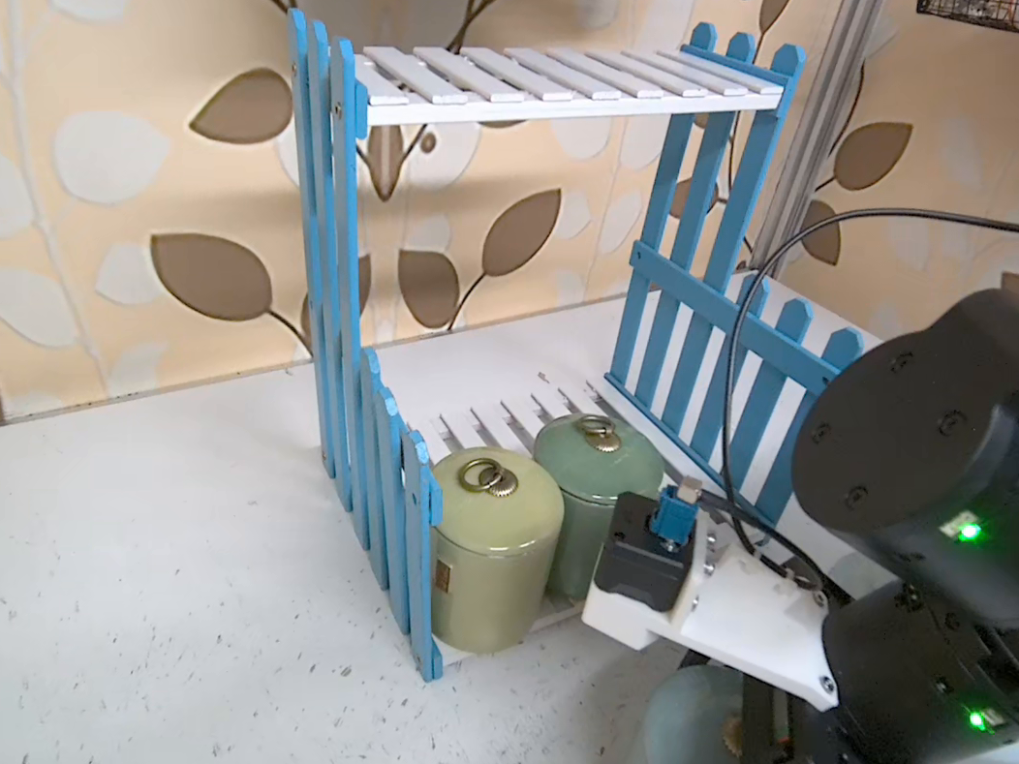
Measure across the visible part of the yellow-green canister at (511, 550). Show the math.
True span ≈ 6.5 cm
Opposite edges: (433, 550), (554, 551)
Span in the image = √((554 - 433)² + (551 - 550)²) = 121 px
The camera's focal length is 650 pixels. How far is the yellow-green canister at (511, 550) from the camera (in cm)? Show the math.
Distance from the camera = focal length × true span / span in the image = 650 × 6.5 / 121 = 34.9 cm
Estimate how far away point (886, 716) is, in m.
0.22
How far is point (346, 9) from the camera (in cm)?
52.2
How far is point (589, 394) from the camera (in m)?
0.61
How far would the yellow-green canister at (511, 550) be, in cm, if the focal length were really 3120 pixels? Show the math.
Distance from the camera = focal length × true span / span in the image = 3120 × 6.5 / 121 = 167.6 cm
